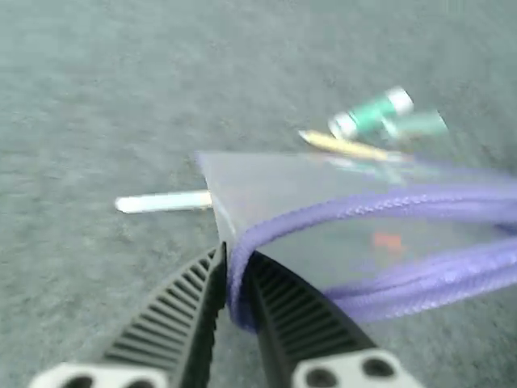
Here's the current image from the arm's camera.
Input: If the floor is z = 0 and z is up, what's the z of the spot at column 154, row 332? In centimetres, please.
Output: Its height is 17.7 cm.
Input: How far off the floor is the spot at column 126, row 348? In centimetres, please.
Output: Its height is 18.1 cm.
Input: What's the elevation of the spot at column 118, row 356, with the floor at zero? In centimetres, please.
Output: Its height is 18.4 cm.
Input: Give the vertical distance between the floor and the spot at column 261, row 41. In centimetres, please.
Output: Its height is 0.0 cm.
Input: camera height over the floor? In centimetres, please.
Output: It's 27.2 cm up.
